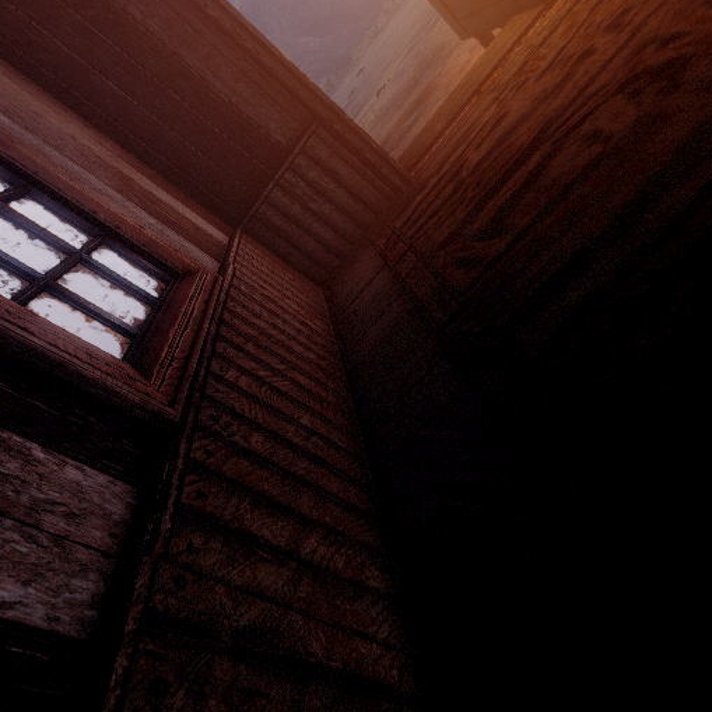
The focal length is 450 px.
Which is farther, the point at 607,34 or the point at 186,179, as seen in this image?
the point at 186,179

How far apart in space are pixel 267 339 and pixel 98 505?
4.26ft

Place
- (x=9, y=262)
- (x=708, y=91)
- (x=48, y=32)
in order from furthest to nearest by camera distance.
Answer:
(x=48, y=32)
(x=708, y=91)
(x=9, y=262)

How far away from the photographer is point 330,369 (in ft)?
8.10

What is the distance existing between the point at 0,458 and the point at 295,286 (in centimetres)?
250

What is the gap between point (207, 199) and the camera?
3268mm

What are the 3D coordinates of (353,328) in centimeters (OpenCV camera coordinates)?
(-3, -18, 283)

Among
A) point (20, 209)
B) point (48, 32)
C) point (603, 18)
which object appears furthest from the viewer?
point (48, 32)

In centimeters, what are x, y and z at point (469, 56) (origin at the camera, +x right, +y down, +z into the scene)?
(186, -500, 753)

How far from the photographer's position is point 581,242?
162 cm

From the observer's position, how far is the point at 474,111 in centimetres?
318

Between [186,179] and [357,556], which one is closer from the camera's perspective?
[357,556]

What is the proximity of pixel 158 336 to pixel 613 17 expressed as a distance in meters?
2.72

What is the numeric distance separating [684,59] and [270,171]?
2410mm

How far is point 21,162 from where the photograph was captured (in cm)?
174

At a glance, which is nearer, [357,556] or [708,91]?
[357,556]

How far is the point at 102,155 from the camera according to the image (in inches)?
103

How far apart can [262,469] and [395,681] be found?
2.15ft

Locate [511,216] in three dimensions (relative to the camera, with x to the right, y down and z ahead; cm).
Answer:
(69, -64, 207)

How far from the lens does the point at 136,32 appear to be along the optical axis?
2716 mm

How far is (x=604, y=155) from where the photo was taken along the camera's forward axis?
1.78 m

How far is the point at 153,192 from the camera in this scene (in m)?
2.75

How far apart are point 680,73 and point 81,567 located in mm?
2399
